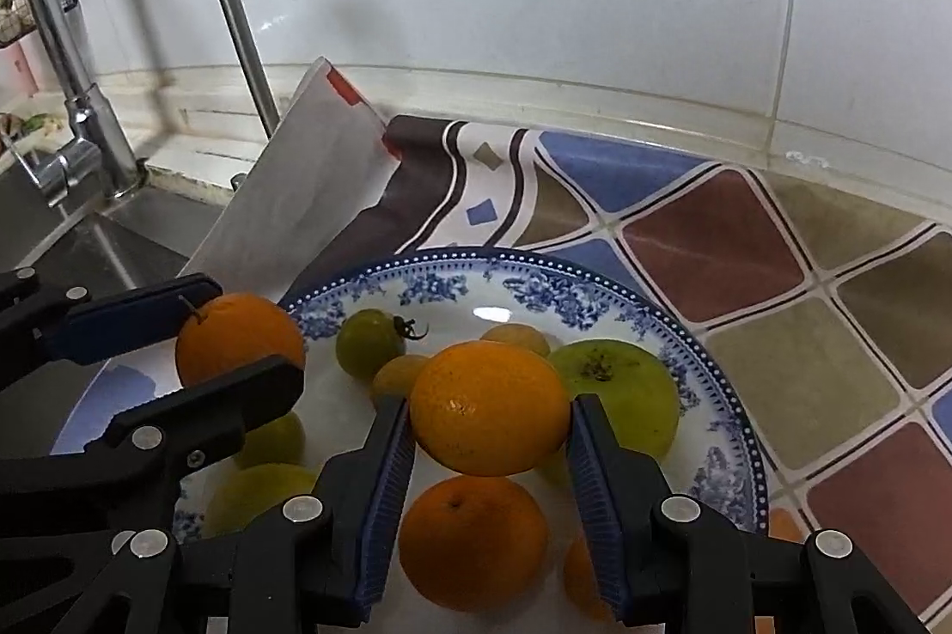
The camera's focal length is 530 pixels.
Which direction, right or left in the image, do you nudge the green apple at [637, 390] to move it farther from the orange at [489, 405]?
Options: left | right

right

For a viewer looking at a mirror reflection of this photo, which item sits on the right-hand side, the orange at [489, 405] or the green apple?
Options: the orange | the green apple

the orange

